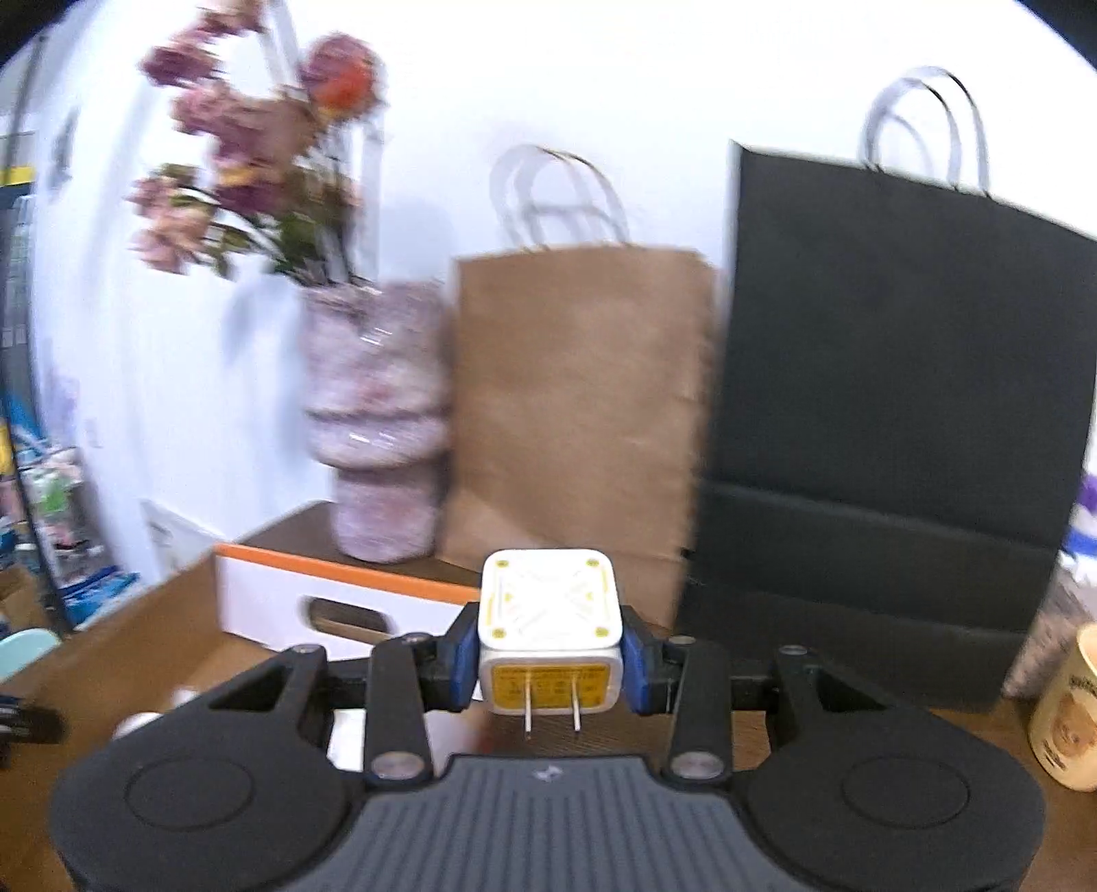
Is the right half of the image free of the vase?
yes

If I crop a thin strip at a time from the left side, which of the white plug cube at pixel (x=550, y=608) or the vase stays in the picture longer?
the white plug cube

